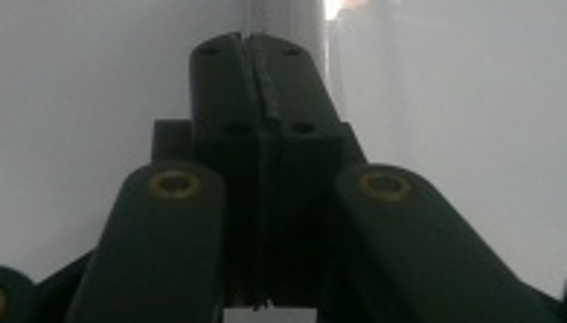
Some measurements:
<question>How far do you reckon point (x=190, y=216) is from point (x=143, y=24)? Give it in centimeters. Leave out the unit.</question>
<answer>9.5</answer>
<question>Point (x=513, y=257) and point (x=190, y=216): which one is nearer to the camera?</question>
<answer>point (x=190, y=216)</answer>
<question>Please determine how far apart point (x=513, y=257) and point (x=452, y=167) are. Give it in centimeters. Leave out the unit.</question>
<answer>2.8</answer>
